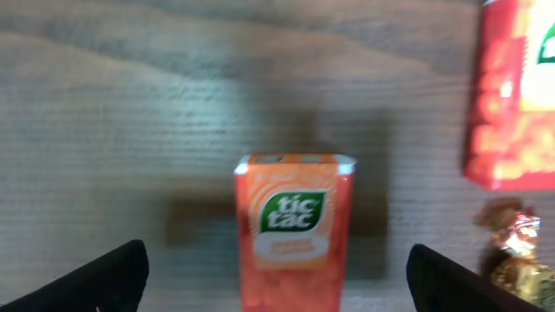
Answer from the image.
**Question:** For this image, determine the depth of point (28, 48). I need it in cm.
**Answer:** Roughly 9.5 centimetres.

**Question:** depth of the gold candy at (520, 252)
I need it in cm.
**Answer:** Roughly 10.2 centimetres.

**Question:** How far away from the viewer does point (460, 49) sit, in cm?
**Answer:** Roughly 9.6 centimetres.

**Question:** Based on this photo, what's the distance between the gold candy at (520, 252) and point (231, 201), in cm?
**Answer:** Roughly 10.8 centimetres.

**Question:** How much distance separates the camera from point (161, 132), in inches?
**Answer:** Roughly 4.0 inches.

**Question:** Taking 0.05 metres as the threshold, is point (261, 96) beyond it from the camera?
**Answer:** Yep.

